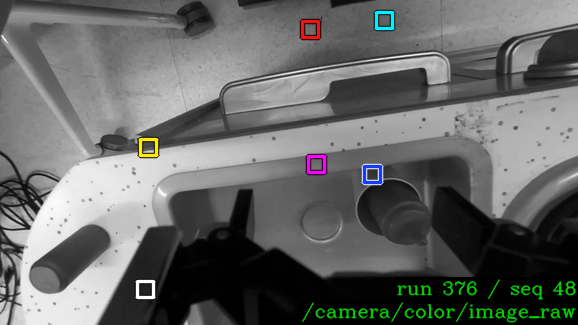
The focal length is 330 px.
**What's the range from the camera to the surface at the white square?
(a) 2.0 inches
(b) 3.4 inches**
b

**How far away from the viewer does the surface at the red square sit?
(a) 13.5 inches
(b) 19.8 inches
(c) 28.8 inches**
c

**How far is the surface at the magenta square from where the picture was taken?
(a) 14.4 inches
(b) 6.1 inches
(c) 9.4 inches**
c

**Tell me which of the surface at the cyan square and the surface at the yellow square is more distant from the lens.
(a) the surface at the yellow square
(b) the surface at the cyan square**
b

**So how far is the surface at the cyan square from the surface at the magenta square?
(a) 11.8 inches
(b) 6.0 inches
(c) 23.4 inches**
c

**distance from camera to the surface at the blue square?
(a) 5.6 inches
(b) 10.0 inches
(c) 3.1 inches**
b

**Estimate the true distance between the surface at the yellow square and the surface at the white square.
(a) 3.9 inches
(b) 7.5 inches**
b

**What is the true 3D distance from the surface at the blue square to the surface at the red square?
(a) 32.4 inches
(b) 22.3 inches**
b

